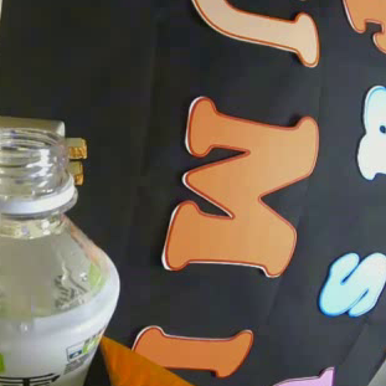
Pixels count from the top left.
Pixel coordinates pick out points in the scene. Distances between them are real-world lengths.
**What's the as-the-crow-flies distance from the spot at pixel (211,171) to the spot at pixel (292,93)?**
273 millimeters

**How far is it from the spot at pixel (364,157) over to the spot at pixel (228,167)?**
I'd say 391 millimeters.

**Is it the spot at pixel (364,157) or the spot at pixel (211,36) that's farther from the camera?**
Probably the spot at pixel (364,157).

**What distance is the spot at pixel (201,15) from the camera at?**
It's roughly 773 millimeters from the lens.

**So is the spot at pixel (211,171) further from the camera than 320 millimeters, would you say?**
Yep

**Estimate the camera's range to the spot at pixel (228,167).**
The spot at pixel (228,167) sits about 813 millimeters away.

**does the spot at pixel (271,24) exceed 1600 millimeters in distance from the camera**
Nope

